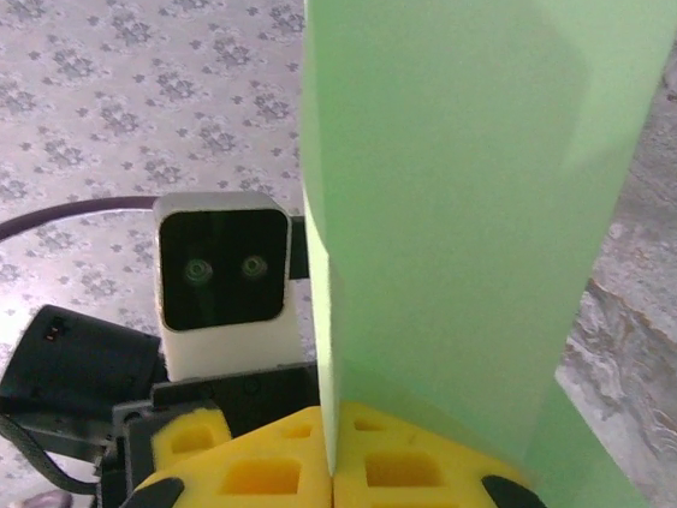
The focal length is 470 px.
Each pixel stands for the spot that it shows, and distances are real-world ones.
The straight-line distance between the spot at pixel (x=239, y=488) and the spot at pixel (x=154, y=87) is 63.3 cm.
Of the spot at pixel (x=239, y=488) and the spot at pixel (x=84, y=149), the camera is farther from the spot at pixel (x=84, y=149).
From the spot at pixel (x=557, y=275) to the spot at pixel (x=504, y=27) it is 4.3 cm.
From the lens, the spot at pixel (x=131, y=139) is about 61.1 cm away.
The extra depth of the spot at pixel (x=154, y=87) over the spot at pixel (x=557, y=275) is 51.9 cm.
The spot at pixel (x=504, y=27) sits 7.0 cm from the camera.
